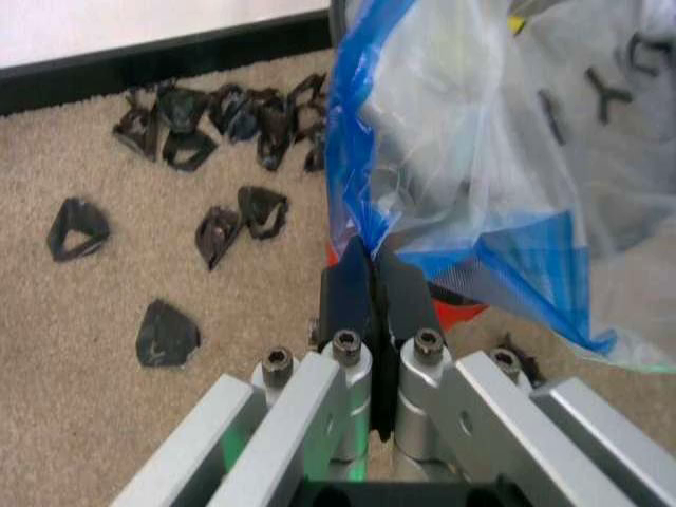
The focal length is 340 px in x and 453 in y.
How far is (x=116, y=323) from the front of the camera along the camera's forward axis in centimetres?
37.6

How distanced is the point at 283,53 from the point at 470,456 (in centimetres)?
52.5

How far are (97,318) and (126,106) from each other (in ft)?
0.731

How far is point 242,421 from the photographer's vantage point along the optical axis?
2.87 inches

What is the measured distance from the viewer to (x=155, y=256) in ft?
1.328

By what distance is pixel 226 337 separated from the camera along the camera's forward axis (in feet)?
1.273

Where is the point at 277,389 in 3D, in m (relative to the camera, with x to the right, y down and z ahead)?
(-0.015, 0.025, 0.085)

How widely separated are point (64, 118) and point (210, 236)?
0.235 m

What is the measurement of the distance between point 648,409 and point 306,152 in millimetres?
490

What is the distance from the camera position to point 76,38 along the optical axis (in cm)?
40.8

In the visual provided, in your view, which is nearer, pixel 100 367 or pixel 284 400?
pixel 284 400

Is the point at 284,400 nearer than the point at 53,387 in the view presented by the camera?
Yes

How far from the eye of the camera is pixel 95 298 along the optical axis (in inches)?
14.99

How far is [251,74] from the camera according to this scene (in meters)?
0.505

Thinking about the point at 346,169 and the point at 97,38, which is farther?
the point at 97,38

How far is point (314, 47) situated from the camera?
0.527 meters

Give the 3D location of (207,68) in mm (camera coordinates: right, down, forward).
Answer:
(-185, -200, 489)
